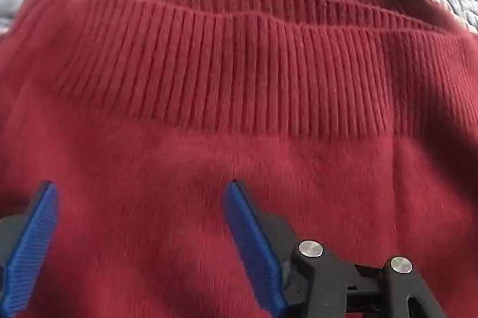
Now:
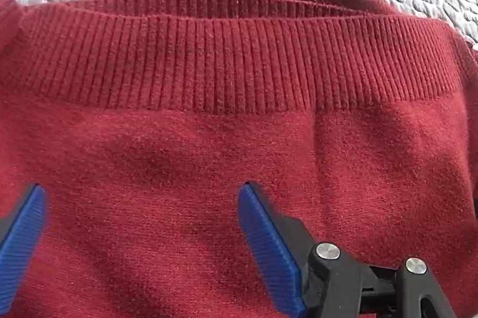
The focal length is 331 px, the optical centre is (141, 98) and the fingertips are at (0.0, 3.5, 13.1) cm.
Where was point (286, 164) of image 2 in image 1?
[373, 194]
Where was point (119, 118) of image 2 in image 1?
[208, 142]
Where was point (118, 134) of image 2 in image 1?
[210, 163]
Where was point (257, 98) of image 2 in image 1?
[349, 121]
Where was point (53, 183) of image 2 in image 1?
[130, 221]
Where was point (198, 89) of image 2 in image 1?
[291, 109]
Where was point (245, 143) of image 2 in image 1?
[337, 173]
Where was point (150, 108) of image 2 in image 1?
[243, 130]
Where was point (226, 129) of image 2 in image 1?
[320, 157]
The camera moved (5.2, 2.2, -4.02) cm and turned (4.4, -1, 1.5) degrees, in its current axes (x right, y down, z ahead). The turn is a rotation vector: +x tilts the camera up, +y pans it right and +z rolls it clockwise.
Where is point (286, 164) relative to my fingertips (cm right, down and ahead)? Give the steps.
In image 1: (373, 194)
Lens distortion: too large to triangulate
Depth ≈ 18.7 cm
Right of the camera ≈ 8.9 cm
Down from the camera ≈ 4.1 cm
From the fingertips = (right, down, depth) - fingertips = (8.9, 4.1, 18.7) - (0.0, 3.5, 13.1) = (8.9, 0.6, 5.6) cm
Would closing now pinch that exact spot? no
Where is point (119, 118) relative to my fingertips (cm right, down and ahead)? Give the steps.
In image 1: (208, 142)
Lens distortion: small
Without the rotation = (208, 142) rotated by (-4.4, 1, -1.5) degrees = (216, 167)
Shift in x = 216 - 119 = 97 px
Pixels from centre = 216 - 141 = 75 px
Depth = (focal length × move right - pixels from centre × move ahead) / shift = (331 × 5.2 - 75 × (-4.02)) / 97 = (1721.2 - (-301.5)) / 97 = 2022.7 / 97 = 20.9 cm
Right of the camera = (x - centre x) × depth / focal length = (119 - 141) × 20.9 / 331 = -1.4 cm
Down from the camera = (y - centre y) × depth / focal length = (118 - 98) × 20.9 / 331 = 1.3 cm
From the fingertips = (right, down, depth) - fingertips = (-1.4, 1.3, 20.9) - (0.0, 3.5, 13.1) = (-1.4, -2.2, 7.8) cm
Would closing now pinch that exact spot? no
